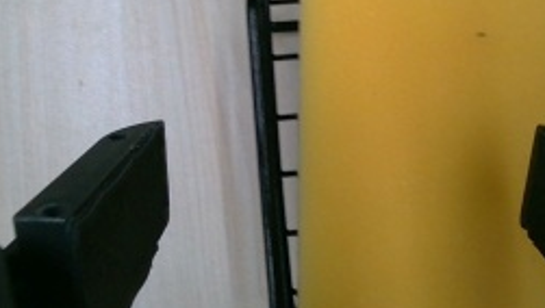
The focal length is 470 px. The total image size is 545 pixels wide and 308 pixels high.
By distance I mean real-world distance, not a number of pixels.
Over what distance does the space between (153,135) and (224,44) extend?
10.6cm

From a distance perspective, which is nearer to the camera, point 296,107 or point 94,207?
point 94,207

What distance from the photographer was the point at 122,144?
7.4 centimetres

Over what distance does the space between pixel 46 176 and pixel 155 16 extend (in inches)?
2.86

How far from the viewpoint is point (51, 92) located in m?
0.181

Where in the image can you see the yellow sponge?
(446,146)

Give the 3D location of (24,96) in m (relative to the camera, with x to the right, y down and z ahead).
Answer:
(-0.093, -0.022, 0.181)

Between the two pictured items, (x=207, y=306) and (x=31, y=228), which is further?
(x=207, y=306)

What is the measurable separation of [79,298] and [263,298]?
0.129 m

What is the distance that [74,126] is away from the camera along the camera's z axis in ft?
0.594

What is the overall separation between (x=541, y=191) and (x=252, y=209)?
0.112m

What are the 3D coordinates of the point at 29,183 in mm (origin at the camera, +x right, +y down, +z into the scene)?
(-90, 11, 183)

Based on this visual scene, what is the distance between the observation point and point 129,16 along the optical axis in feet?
0.585

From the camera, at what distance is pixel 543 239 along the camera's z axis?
0.272ft

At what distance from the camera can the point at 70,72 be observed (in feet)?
0.591

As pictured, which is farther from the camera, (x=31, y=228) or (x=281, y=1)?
(x=281, y=1)

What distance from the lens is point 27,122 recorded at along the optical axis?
18.2 cm

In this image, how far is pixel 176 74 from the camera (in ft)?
0.585
